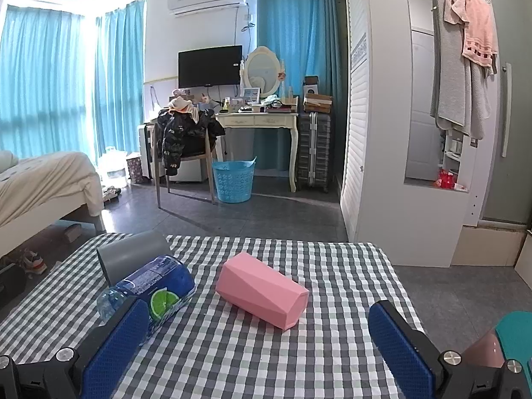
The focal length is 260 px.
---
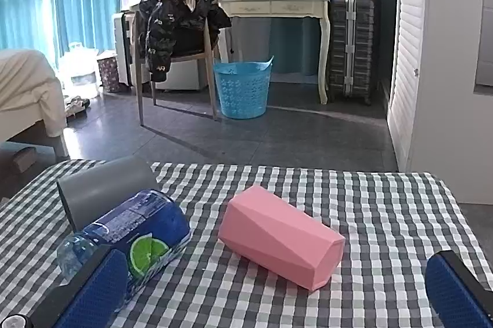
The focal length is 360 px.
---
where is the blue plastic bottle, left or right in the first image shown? left
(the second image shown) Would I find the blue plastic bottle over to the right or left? left
